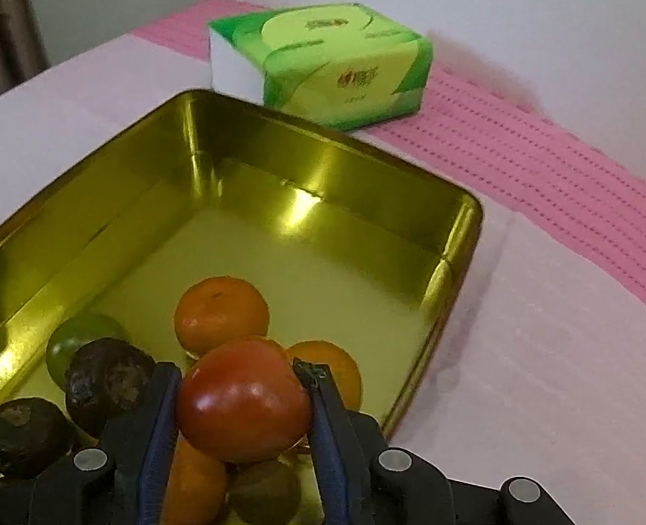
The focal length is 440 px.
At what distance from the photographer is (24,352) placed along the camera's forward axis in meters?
0.172

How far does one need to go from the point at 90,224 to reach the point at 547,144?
0.339 metres

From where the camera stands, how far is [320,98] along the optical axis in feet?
0.872

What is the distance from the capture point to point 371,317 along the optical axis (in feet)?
0.684

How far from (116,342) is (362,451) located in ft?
0.309

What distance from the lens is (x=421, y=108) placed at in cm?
33.7

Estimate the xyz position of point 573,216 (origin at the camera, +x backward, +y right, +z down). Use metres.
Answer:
(-0.276, 0.178, -0.031)

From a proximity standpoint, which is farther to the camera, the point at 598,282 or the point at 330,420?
the point at 598,282

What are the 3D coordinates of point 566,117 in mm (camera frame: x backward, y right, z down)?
(-338, 222, -124)

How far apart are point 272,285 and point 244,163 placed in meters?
0.084

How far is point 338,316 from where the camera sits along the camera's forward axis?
0.679 feet

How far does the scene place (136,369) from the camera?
0.449 ft

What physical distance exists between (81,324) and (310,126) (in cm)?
14.6

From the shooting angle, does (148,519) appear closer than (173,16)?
Yes

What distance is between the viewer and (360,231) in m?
0.239

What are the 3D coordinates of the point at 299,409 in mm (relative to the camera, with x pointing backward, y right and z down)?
(-105, -5, 36)

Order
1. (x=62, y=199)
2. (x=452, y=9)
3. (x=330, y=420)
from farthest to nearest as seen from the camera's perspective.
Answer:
(x=452, y=9) → (x=62, y=199) → (x=330, y=420)

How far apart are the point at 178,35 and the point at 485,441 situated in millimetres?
437

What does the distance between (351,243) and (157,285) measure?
0.101 metres

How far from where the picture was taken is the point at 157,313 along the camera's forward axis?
0.197 metres

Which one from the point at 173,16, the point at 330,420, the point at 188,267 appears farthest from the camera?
the point at 173,16

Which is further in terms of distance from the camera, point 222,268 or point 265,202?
point 265,202

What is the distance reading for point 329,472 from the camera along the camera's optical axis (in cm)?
8.6
